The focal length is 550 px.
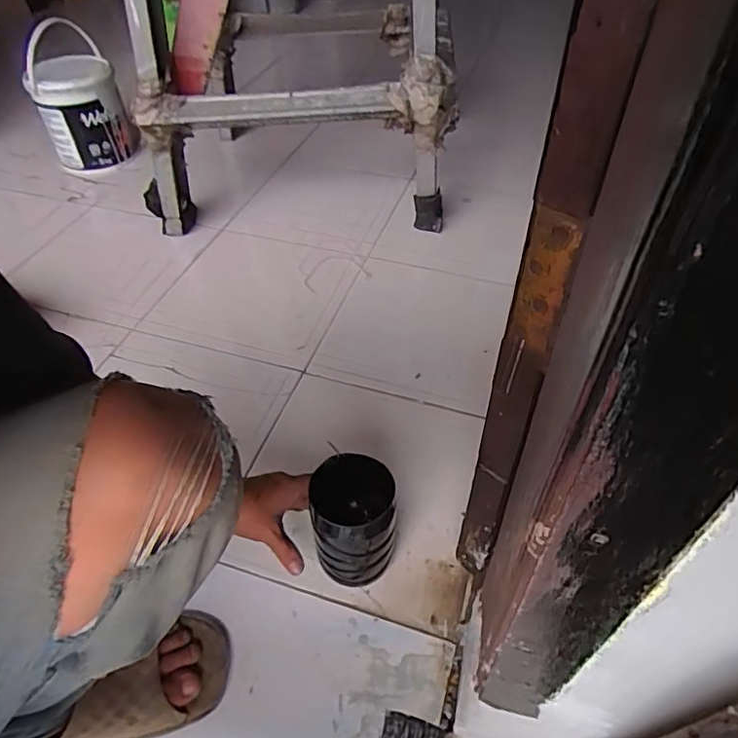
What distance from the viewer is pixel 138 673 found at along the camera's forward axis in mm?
510

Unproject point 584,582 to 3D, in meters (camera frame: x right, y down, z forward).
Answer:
(0.095, 0.095, 0.244)

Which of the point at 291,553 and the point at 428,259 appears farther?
the point at 428,259

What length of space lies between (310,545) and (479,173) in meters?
0.99

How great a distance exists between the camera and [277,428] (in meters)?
0.76

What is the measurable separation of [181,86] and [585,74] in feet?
2.93

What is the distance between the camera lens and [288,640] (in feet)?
1.86

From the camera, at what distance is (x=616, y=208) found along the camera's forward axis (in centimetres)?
25.6

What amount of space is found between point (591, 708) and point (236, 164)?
4.378 ft

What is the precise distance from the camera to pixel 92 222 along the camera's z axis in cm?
116.0

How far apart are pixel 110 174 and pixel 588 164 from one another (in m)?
1.32

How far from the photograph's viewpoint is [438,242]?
1.01m

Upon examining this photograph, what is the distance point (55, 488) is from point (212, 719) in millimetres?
374

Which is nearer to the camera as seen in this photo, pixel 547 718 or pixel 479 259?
pixel 547 718

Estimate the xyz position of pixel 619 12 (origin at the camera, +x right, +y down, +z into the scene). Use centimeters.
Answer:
(9.9, -14.1, 21.9)

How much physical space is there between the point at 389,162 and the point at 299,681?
98.0 cm

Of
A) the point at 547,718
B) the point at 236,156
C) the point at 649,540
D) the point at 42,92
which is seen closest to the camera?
the point at 649,540

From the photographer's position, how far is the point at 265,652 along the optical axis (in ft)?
1.85

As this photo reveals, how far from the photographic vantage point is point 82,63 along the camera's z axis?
125.0 centimetres

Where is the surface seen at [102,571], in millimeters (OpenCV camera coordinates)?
(-140, 107, 290)

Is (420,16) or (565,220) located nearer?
(565,220)

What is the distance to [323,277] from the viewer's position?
96.6 cm

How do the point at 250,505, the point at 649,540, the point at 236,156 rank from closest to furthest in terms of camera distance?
the point at 649,540 → the point at 250,505 → the point at 236,156
